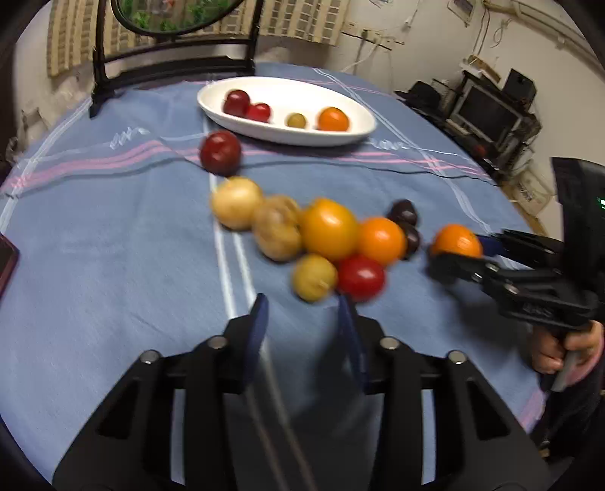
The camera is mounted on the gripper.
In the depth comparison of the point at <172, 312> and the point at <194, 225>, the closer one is the point at <172, 312>.
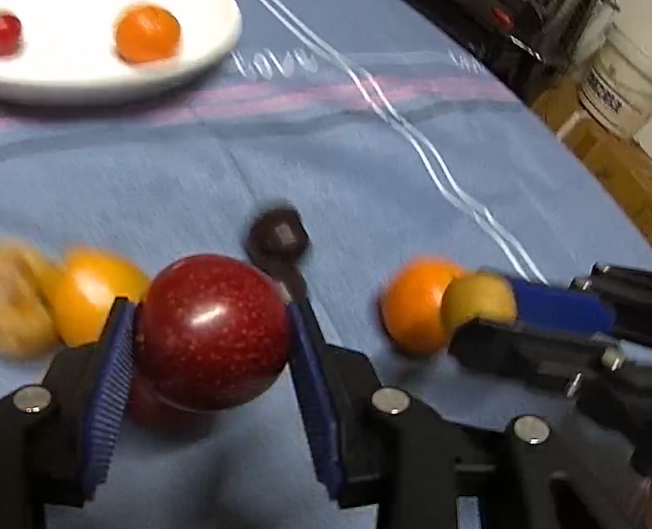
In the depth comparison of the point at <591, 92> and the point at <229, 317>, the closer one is the point at <229, 317>.
